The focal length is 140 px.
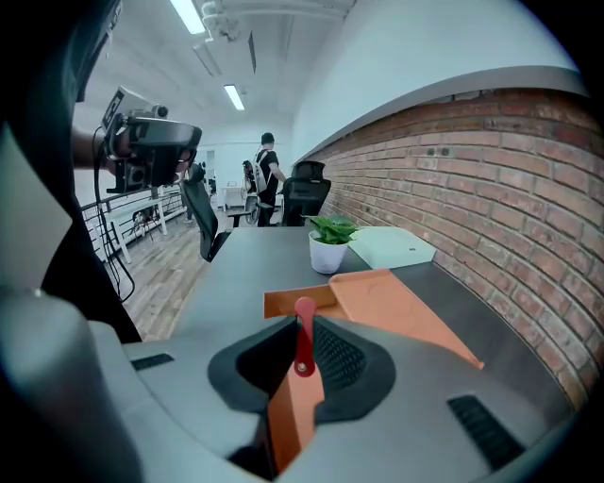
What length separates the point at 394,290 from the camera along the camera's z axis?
23.1 centimetres

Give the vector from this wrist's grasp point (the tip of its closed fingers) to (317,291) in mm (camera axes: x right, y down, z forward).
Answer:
(35, 33, 148)

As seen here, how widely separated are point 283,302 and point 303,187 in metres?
1.12

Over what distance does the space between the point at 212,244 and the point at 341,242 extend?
1.11 metres

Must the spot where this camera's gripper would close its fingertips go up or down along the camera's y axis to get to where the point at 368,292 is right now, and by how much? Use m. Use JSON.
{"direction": "down", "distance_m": 0.032}

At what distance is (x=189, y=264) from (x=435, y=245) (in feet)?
7.83

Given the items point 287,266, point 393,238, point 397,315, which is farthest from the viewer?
point 393,238

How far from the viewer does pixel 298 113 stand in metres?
2.64

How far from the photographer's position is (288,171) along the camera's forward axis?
414.6 cm

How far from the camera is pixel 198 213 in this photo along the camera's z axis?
0.90 metres

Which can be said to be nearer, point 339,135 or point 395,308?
point 395,308

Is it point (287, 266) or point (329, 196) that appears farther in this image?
point (329, 196)

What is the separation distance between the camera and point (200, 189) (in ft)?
3.42

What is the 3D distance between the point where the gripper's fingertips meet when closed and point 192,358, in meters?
0.21

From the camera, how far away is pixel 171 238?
2250 mm

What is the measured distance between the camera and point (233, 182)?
415.0 centimetres

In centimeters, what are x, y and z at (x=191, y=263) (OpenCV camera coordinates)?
(-151.3, 25.8, 162.9)

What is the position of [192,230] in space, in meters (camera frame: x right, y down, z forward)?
(-2.415, -0.309, 2.667)

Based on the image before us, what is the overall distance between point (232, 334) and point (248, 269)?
0.663 ft

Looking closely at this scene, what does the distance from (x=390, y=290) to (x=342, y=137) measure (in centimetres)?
151.0

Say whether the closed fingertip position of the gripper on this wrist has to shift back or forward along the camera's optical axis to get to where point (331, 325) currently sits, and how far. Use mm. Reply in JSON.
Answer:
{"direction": "back", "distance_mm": 19}

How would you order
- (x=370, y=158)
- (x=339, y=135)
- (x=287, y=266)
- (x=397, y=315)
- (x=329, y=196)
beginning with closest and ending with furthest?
(x=397, y=315) → (x=287, y=266) → (x=370, y=158) → (x=339, y=135) → (x=329, y=196)

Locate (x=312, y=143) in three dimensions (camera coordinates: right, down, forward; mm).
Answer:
(140, -1390, 1713)

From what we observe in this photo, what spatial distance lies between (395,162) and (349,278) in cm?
77.3

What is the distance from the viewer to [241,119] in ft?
11.12

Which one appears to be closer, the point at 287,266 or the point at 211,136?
the point at 287,266

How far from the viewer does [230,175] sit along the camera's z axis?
4072 mm
